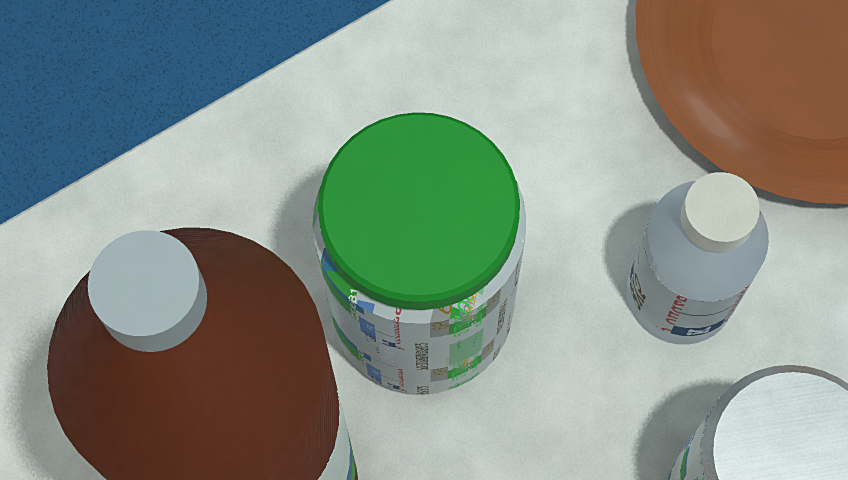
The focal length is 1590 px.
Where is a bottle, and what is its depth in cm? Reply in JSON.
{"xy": [197, 364], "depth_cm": 45.3}
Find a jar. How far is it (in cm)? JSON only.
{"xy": [420, 250], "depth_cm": 61.1}
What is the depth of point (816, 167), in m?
0.76
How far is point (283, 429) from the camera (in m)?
0.49
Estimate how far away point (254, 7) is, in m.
1.63
